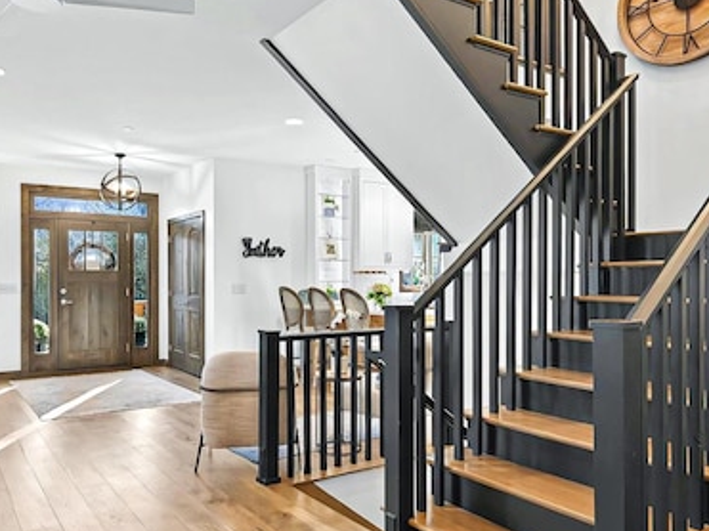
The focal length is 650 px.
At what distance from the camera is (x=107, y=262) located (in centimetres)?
851

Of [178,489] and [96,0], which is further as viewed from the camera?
[178,489]

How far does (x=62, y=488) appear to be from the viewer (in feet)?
12.0

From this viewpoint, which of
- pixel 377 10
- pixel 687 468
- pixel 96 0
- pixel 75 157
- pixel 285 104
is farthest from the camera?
pixel 75 157

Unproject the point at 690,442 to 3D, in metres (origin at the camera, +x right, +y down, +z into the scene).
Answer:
(1.13, 0.60, 2.23)

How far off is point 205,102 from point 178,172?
3.41 meters

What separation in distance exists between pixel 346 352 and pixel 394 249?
245cm

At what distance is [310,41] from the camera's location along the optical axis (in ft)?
12.9

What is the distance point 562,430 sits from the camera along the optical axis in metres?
2.71

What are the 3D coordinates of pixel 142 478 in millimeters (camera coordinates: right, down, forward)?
(-1292, 1295, 3854)

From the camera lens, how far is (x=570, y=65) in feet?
12.3

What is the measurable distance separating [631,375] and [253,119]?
4.50 metres

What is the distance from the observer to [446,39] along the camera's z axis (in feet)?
10.6

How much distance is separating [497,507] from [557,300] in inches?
42.7

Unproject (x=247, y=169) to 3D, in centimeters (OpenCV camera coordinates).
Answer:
(-129, -115, 775)

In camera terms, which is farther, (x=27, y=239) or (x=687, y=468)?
(x=27, y=239)

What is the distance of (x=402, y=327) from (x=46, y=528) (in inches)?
79.7

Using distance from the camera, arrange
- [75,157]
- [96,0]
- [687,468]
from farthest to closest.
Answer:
[75,157] > [96,0] > [687,468]

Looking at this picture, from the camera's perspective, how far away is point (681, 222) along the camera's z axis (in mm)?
4377

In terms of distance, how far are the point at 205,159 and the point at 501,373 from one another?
5279 mm

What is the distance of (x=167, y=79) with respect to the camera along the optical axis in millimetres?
4627

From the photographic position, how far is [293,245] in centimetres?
808

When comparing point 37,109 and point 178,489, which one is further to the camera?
point 37,109
